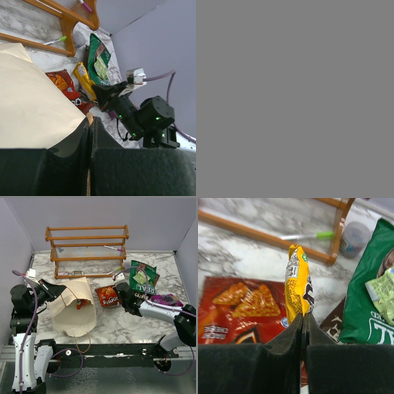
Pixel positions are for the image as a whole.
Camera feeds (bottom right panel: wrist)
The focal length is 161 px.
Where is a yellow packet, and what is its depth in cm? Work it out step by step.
Pixel: (298, 285)
Opposite edges: (284, 285), (311, 283)
Apparent size = sqrt((311 - 284)^2 + (285 - 283)^2) = 27 px
Actual size: about 2.9 cm
Depth = focal length * actual size / apparent size = 161 * 2.9 / 27 = 17.3 cm
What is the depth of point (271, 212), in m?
0.357
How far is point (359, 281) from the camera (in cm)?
27.5
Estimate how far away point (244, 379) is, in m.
0.030
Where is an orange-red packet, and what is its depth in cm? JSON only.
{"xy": [242, 308], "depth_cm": 23.5}
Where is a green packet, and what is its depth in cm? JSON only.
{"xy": [384, 292], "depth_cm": 27.5}
